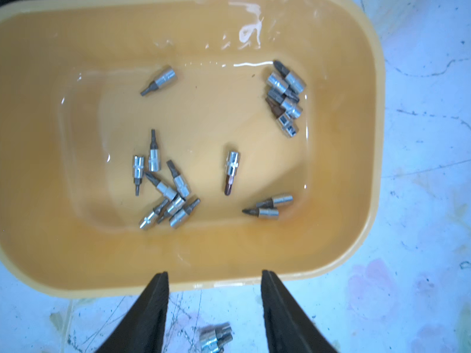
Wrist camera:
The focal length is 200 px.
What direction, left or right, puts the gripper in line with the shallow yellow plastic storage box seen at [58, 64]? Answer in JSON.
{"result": "left"}
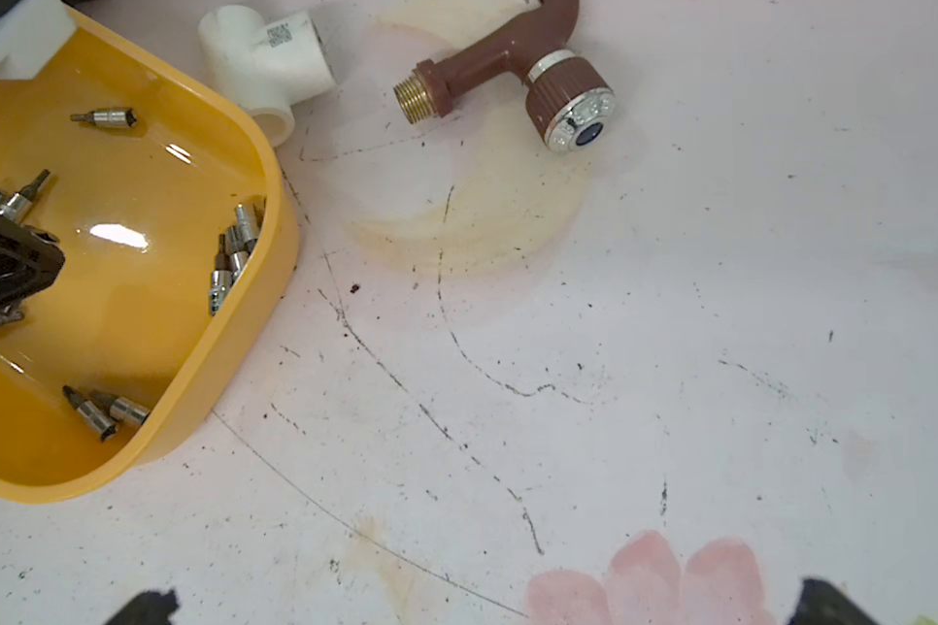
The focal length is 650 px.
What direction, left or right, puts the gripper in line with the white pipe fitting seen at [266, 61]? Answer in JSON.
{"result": "left"}
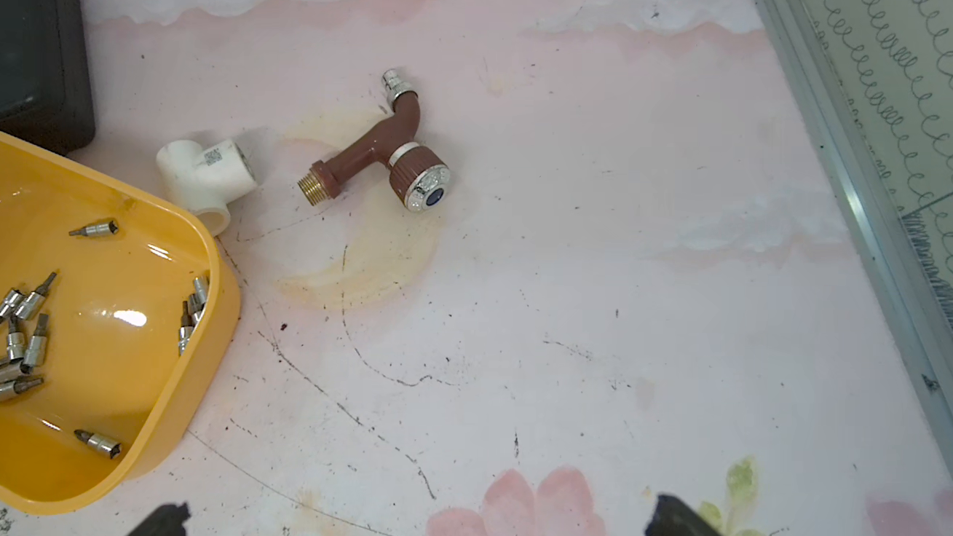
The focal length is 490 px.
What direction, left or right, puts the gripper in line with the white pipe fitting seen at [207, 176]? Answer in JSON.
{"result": "left"}
